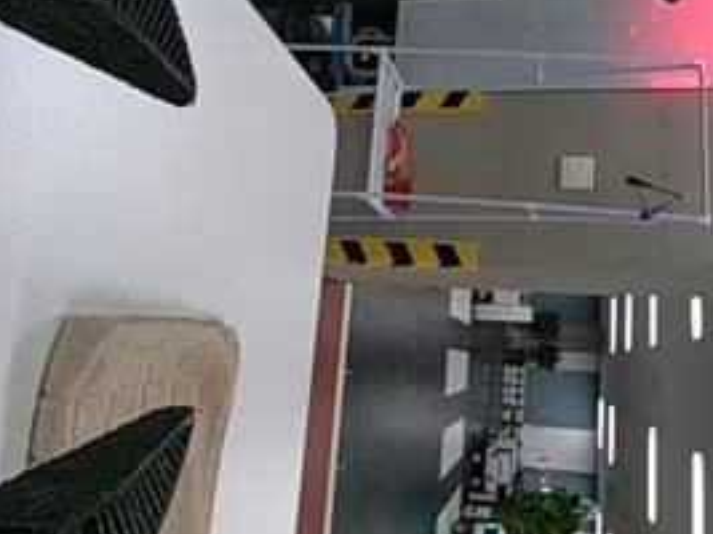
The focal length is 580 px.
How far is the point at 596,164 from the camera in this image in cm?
206.3

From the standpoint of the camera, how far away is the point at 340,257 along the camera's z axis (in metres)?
2.340

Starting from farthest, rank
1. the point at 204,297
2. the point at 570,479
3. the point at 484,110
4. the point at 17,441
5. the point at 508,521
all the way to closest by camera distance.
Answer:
the point at 570,479, the point at 508,521, the point at 484,110, the point at 204,297, the point at 17,441

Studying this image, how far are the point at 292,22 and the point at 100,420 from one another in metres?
2.364

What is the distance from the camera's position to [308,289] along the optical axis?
0.621 metres

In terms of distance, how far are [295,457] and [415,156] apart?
1.838 m

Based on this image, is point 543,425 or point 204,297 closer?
point 204,297

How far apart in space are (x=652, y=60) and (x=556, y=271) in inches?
32.72

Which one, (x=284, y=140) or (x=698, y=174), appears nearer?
(x=284, y=140)

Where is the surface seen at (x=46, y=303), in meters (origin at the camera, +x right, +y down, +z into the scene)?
(-0.156, 0.018, 0.315)

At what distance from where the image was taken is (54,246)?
1.043 ft

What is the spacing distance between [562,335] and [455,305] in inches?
288.11

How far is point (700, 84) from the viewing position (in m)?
1.872

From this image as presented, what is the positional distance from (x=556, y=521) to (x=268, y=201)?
9521mm

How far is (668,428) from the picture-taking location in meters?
6.806

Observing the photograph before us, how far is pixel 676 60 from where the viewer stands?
73.52 inches

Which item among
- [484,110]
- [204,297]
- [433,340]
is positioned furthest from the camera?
[433,340]

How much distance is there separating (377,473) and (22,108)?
13.143 ft

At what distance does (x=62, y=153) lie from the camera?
320mm

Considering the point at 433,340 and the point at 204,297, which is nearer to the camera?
the point at 204,297

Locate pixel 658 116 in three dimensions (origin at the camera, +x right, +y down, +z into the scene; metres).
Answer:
(1.124, -0.564, 2.020)

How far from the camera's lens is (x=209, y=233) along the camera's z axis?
44.8cm

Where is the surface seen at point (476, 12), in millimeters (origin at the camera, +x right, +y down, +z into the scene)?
(509, -1078, 2370)
